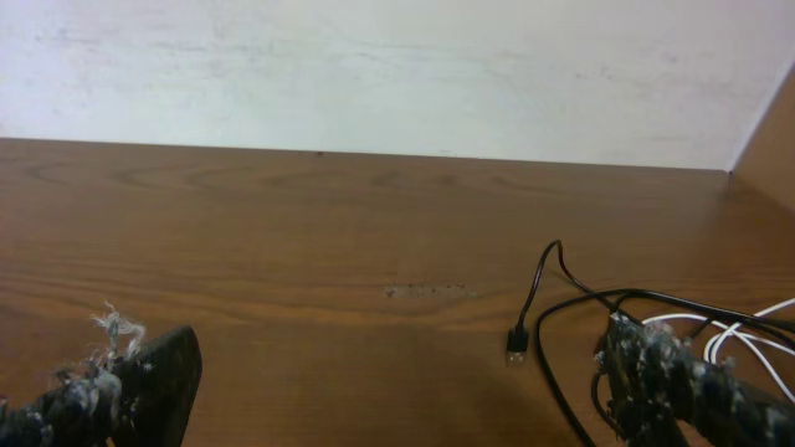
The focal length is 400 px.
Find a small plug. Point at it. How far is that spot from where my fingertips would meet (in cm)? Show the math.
Where the fingertips would meet: pixel (392, 369), depth ≈ 9.5 cm
Small plug: pixel (517, 334), depth ≈ 32.1 cm
Forward = object depth − fingertip depth = 32.1 − 9.5 = 22.6 cm
Right of the fingertips ≈ 9.9 cm
Down from the fingertips ≈ 5.5 cm
Total distance = √(forward² + right² + down²) = √(22.6² + 9.9² + 5.5²) = 25.3 cm
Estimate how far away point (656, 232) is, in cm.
47.2
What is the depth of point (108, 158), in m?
0.56
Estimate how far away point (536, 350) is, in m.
0.31
